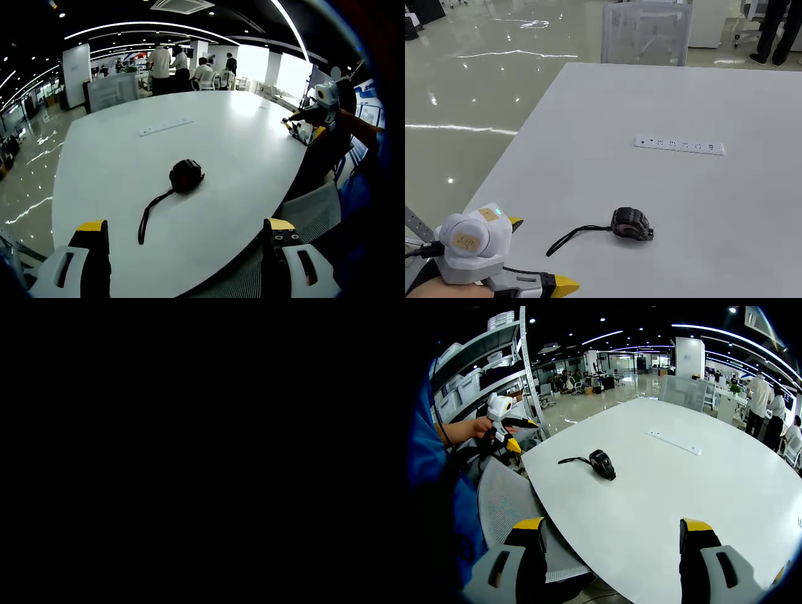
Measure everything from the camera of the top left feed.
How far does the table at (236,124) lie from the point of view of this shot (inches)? That's 27.0 inches.
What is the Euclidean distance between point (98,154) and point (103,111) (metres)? Close to 0.573 metres.
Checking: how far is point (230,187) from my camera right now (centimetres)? Around 37.4 centimetres.
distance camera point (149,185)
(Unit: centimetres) Estimated at 36.4 centimetres.
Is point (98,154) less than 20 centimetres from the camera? nope
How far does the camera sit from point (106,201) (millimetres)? I'd estimate 304 millimetres.
